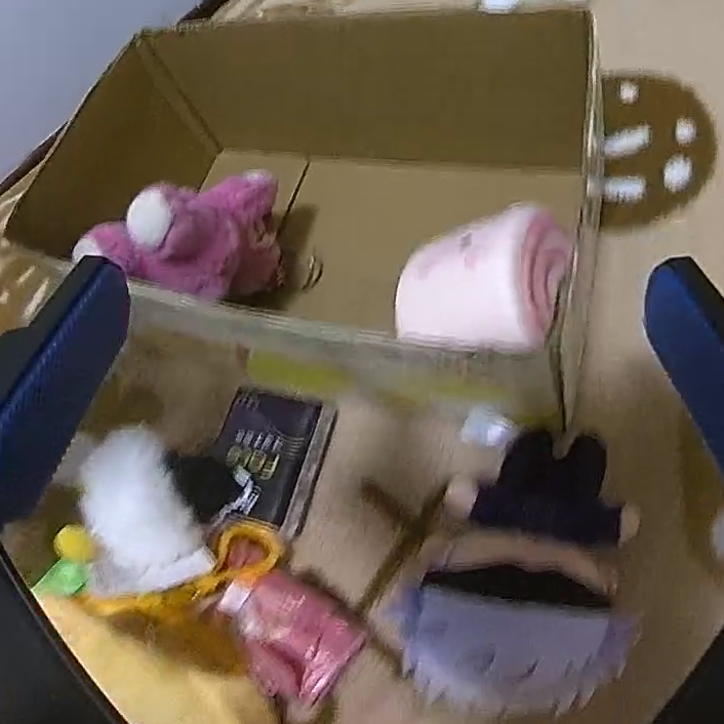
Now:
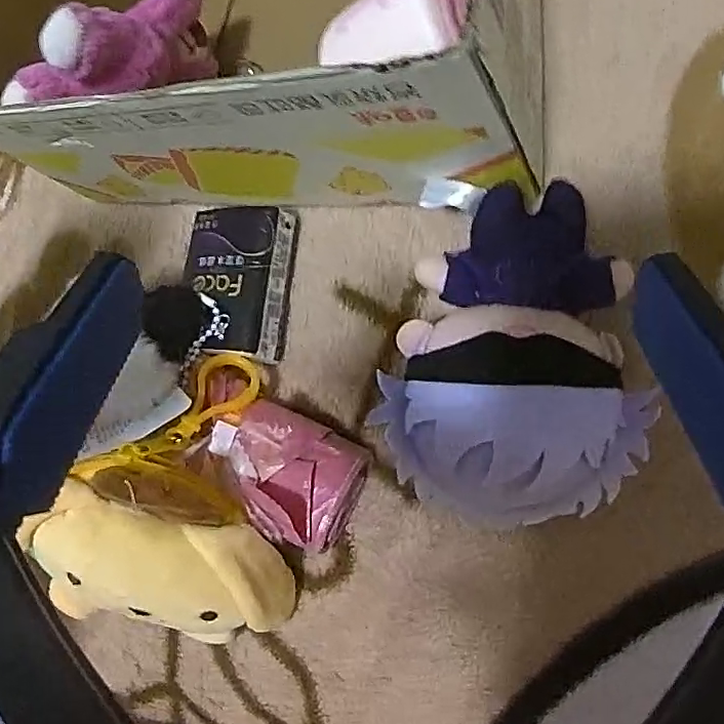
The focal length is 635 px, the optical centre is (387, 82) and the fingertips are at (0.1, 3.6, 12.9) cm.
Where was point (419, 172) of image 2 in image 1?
[466, 407]
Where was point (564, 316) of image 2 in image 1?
[572, 547]
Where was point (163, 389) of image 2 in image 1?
[189, 547]
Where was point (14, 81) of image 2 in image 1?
[89, 238]
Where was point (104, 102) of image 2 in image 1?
[192, 305]
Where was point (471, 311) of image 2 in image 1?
[489, 530]
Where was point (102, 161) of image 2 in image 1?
[160, 329]
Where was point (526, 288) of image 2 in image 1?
[544, 523]
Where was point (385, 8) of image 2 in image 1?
[470, 271]
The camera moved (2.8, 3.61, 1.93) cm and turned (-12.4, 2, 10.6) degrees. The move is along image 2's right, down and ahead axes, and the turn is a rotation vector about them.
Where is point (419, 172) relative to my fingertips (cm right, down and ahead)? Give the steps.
Match in image 1: (466, 407)
Lens distortion: too large to triangulate
Depth by eye: about 21.6 cm
Right of the camera = (x - centre x) * depth / focal length = (419 - 387) * 21.6 / 635 = 1.1 cm
Down from the camera = (y - centre y) * depth / focal length = (172 - 82) * 21.6 / 635 = 3.1 cm
Offset = (right, down, depth) - fingertips = (1.1, 3.1, 21.6) - (0.1, 3.6, 12.9) = (1.0, -0.5, 8.7) cm
Between the fingers? no
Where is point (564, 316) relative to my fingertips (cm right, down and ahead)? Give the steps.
Match in image 1: (572, 547)
Lens distortion: too large to triangulate
Depth by eye: about 17.9 cm
Right of the camera: about 5.4 cm
Down from the camera: about 7.1 cm
Offset = (right, down, depth) - fingertips = (5.4, 7.1, 17.9) - (0.1, 3.6, 12.9) = (5.3, 3.5, 5.0) cm
Between the fingers? no
